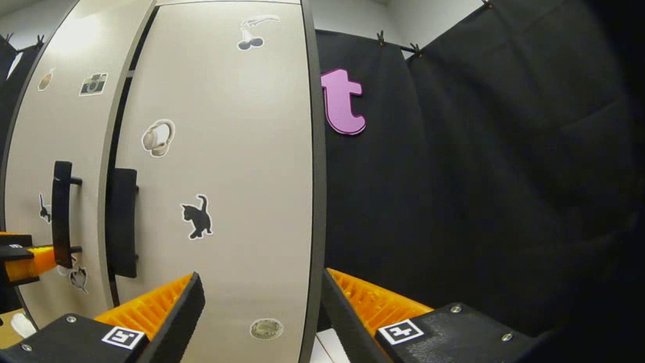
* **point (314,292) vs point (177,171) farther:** Point (314,292)
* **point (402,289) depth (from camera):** 33.2 inches
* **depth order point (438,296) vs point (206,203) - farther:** Point (438,296)
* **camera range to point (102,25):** 7.9 inches
